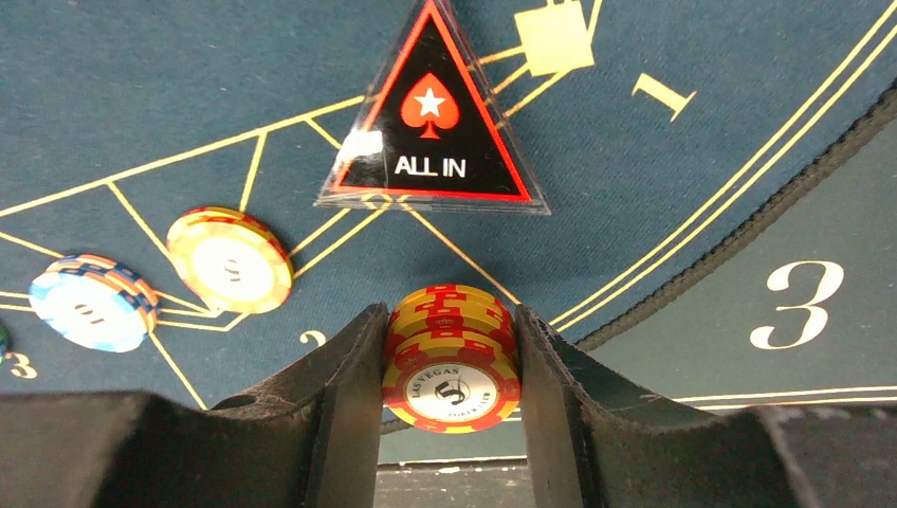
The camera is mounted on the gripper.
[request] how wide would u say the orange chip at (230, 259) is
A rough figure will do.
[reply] Roughly 0.04 meters
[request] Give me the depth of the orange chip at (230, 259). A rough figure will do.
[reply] Roughly 0.15 meters
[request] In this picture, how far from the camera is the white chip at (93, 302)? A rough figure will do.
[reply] Roughly 0.16 meters
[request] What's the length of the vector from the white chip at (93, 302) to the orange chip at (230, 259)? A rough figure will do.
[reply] Roughly 0.06 meters
